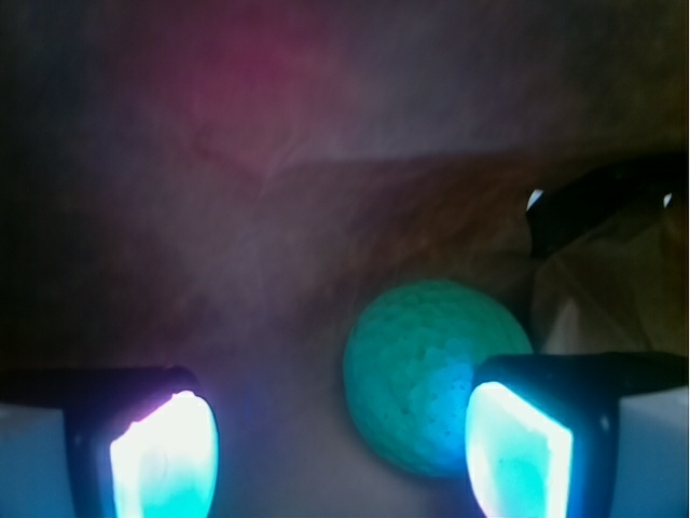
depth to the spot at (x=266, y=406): 9 cm.
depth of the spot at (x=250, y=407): 9 cm.
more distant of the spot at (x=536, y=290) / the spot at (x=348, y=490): The spot at (x=536, y=290).
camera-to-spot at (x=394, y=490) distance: 8 cm.
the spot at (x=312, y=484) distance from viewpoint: 8 cm.
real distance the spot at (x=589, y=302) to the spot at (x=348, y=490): 8 cm.
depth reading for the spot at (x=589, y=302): 10 cm.
